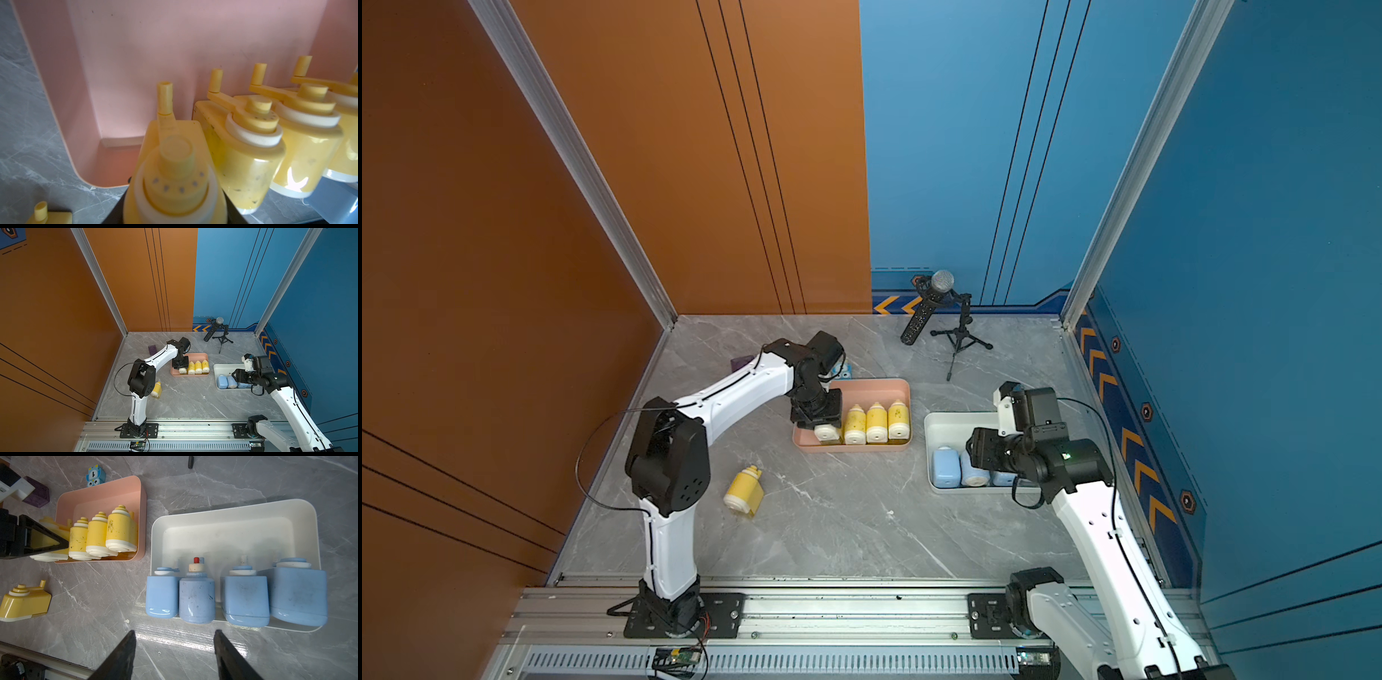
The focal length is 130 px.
In the wrist camera image, what side-to-side and up-down translation aligns the tool tip with the pink box at x=101, y=485, in inches? Use signs: + is right and up.
[-7.5, 4.5]
How far away from the viewer does the pink box at x=101, y=485 sit, in inches?
12.6
